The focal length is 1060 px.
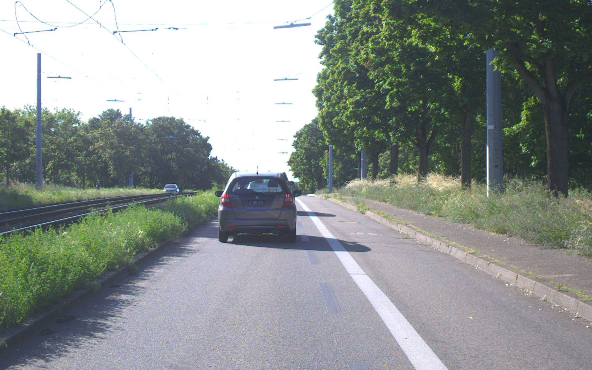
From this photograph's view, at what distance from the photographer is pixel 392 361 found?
8.65m

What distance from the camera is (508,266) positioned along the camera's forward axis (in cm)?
1620

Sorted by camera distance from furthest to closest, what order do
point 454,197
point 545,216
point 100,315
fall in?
point 454,197 > point 545,216 > point 100,315

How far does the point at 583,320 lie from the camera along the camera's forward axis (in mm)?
11445

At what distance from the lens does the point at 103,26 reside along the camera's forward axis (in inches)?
1276

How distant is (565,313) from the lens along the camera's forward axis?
11.9m

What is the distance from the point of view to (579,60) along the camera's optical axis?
971 inches

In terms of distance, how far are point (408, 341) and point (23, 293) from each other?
11.4 feet

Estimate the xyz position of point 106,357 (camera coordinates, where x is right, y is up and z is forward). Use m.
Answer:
(-1.53, -1.43, 8.60)

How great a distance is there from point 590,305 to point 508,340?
222 centimetres

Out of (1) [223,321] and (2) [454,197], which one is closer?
(1) [223,321]

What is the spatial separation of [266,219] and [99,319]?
1069cm

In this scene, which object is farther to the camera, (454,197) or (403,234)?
(454,197)

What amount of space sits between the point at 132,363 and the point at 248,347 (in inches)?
45.3

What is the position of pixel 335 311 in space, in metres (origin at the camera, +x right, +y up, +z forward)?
(0.45, -1.41, 11.48)

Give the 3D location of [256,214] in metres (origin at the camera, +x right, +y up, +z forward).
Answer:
(-0.77, -0.67, 21.44)

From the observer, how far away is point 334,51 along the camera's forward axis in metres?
58.7

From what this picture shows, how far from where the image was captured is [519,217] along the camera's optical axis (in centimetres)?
2267

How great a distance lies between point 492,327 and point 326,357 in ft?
8.67

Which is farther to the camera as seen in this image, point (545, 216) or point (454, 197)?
point (454, 197)

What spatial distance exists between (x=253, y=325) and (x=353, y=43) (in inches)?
1587

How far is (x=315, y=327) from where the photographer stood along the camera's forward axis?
10393 millimetres

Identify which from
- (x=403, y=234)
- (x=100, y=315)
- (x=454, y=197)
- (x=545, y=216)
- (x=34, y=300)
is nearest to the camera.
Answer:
(x=34, y=300)
